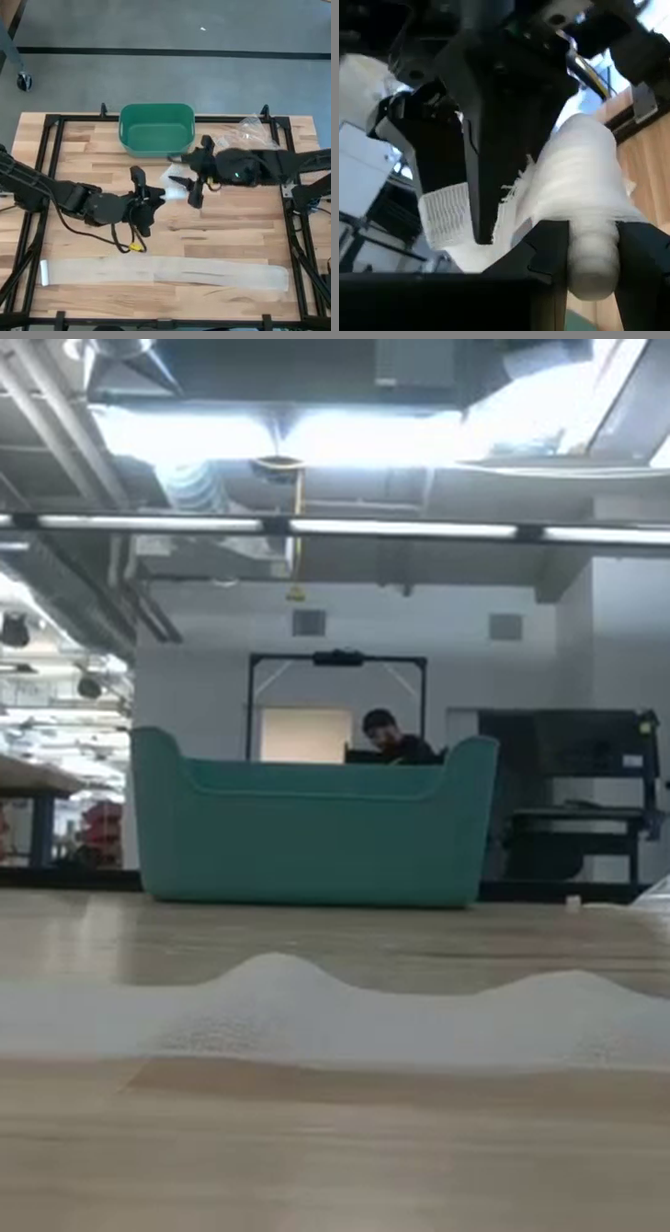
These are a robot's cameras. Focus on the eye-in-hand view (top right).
Judge whether the spot at pixel <458, 143> lies more than 0.49 metres away from the camera. (yes/no)
Answer: no
What's the depth to the white rolled bandage at <574, 187>, in m? Leave out the unit.
Answer: 0.099
Camera distance of the spot at pixel <527, 156>, in m? Leave out the unit.
Answer: 0.142
Give the depth of the spot at pixel <449, 136> relative to the camera. [m] Leave out the unit.
Answer: 0.199
Distance of the spot at pixel <573, 23> from the lens, in m? Leave out the unit.
Answer: 0.123
Which of the two, the spot at pixel <612, 122> or the spot at pixel <434, 184>, is further from the camera?
Answer: spot at pixel <612, 122>
